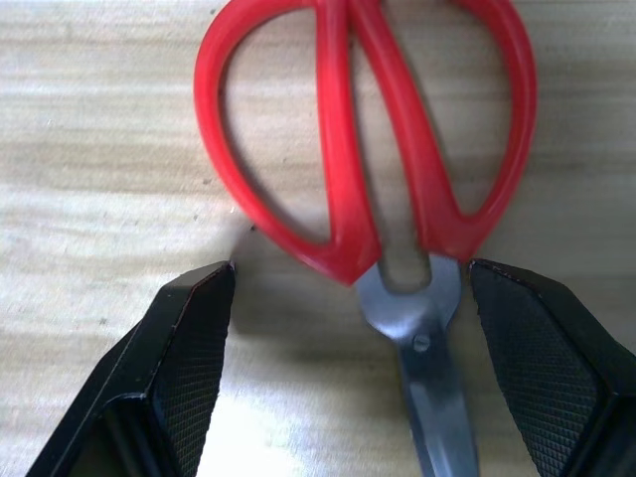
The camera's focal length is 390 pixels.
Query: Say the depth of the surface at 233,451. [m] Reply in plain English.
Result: Along the camera's viewing axis, the surface at 233,451 is 0.105 meters out.
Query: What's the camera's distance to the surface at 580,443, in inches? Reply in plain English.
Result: In camera coordinates, the surface at 580,443 has a depth of 2.4 inches.
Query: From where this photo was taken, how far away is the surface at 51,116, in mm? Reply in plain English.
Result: The estimated depth of the surface at 51,116 from the camera is 114 millimeters.
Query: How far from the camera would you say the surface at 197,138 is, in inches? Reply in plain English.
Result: Measured from the camera, the surface at 197,138 is 4.4 inches away.
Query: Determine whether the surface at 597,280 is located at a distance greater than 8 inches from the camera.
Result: No.
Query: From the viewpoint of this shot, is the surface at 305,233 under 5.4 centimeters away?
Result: No.
